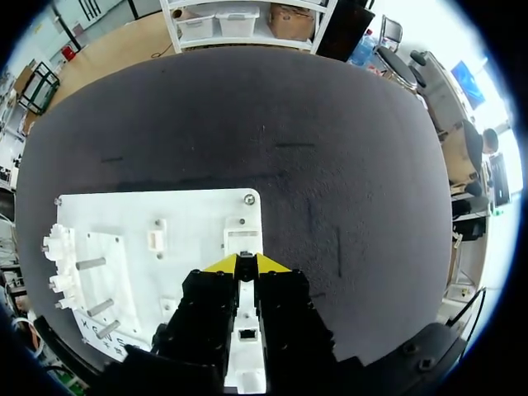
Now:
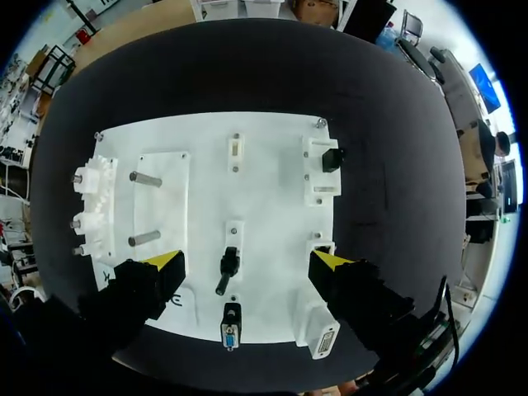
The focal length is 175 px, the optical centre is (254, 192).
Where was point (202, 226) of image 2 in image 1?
[143, 300]
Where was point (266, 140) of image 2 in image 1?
[186, 224]
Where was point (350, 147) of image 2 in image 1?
[291, 215]
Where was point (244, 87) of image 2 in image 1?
[170, 155]
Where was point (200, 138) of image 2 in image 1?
[129, 220]
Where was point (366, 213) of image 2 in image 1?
[310, 286]
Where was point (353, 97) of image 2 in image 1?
[302, 147]
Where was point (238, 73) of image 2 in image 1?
[165, 135]
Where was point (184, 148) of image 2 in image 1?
[119, 230]
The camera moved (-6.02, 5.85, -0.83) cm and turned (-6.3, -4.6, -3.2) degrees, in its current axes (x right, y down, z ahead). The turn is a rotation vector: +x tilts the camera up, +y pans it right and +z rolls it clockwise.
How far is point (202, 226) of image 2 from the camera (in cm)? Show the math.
In image 1: (143, 300)
Lens distortion: too large to triangulate
Depth ≈ 15.4 cm
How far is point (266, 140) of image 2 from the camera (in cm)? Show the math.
In image 1: (186, 224)
Lens distortion: small
With the camera's turn undone = (186, 224) rotated by (6.3, 4.6, 3.2) degrees = (201, 201)
Disparity in x = 201 - 266 = -65 px
Pixels from centre = 201 - 254 = -53 px
Depth = (focal length · move right - pixels from centre · move ahead) / disparity = (175 · (-6.02) - (-53) · (-0.83)) / (-65) = (-1053.5 - 43.99) / (-65) = -1097.49 / (-65) = 16.9 cm
